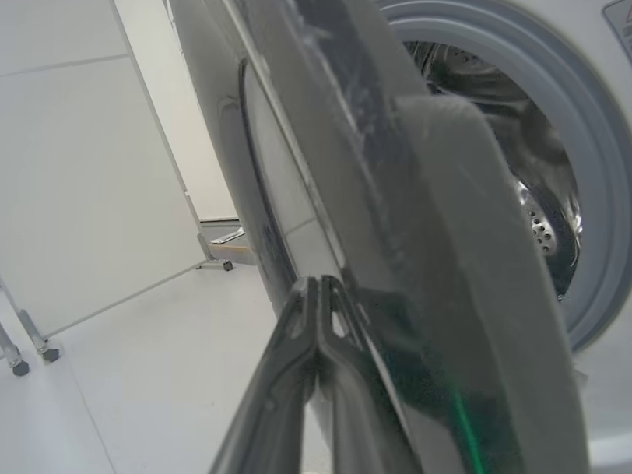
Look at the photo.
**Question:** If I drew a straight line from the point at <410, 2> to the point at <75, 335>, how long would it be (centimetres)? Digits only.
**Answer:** 207.6

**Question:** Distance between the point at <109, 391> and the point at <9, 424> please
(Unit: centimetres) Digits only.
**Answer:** 31.8

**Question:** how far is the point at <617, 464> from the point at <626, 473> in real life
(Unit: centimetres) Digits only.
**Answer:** 0.8

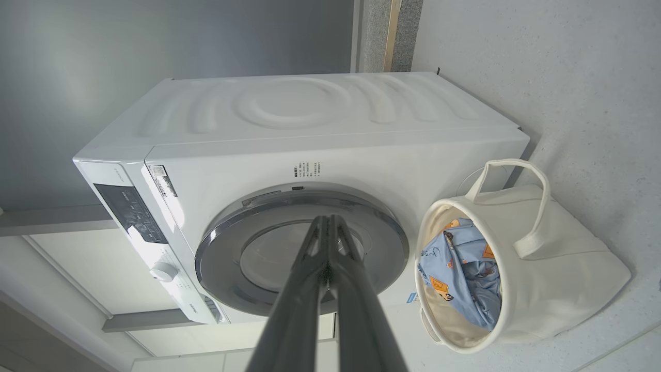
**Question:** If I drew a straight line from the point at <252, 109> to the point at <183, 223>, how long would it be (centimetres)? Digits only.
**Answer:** 27.4

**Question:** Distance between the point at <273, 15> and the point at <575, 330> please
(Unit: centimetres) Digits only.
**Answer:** 136.9

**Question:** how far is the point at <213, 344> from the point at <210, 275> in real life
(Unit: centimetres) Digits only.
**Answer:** 203.3

